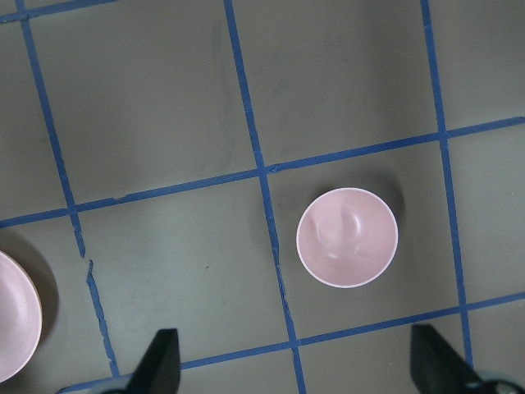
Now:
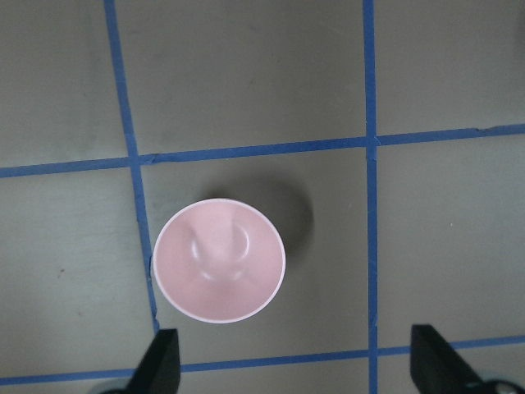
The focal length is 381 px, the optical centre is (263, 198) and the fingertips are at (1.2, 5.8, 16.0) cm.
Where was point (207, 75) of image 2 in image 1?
[313, 100]
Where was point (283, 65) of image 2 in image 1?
[370, 85]
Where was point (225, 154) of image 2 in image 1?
[331, 158]
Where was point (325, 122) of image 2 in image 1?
[406, 125]
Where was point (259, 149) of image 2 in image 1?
[357, 151]
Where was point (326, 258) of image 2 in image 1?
[418, 232]
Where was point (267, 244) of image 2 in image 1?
[378, 221]
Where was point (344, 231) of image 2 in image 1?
[430, 208]
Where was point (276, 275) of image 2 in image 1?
[390, 244]
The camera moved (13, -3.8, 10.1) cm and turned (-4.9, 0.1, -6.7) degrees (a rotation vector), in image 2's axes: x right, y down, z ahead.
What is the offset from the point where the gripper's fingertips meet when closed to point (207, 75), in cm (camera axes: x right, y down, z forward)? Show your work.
Match in image 1: (313, 100)
Lens distortion: small
Corrected for the turn = (313, 100) rotated by (4.9, -0.1, 6.7) degrees = (327, 71)
Parallax in x = 327 - 207 = 120 px
Pixels from centre = 327 - 263 = 64 px
Depth = (focal length * move right - pixels from centre * move ahead) / parallax = (381 * 13 - 64 * 10.1) / 120 = (4953 - 646.4) / 120 = 4306.6 / 120 = 35.9 cm
Right of the camera = (x - centre x) * depth / focal length = (207 - 263) * 35.9 / 381 = -5.3 cm
Down from the camera = (y - centre y) * depth / focal length = (75 - 198) * 35.9 / 381 = -11.6 cm
From the fingertips = (right, down, depth) - fingertips = (-5.3, -11.6, 35.9) - (1.2, 5.8, 16.0) = (-6.5, -17.4, 19.9) cm
Between the fingers? no
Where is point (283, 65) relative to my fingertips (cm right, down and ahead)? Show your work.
Match in image 1: (370, 85)
Lens distortion: small
Corrected for the turn = (370, 85) rotated by (4.9, -0.1, 6.7) degrees = (387, 62)
Parallax in x = 387 - 283 = 104 px
Pixels from centre = 387 - 263 = 124 px
Depth = (focal length * move right - pixels from centre * move ahead) / parallax = (381 * 13 - 124 * 10.1) / 104 = (4953 - 1252.4) / 104 = 3700.6 / 104 = 35.6 cm
Right of the camera = (x - centre x) * depth / focal length = (283 - 263) * 35.6 / 381 = 1.9 cm
Down from the camera = (y - centre y) * depth / focal length = (65 - 198) * 35.6 / 381 = -12.4 cm
From the fingertips = (right, down, depth) - fingertips = (1.9, -12.4, 35.6) - (1.2, 5.8, 16.0) = (0.7, -18.2, 19.6) cm
Between the fingers? no
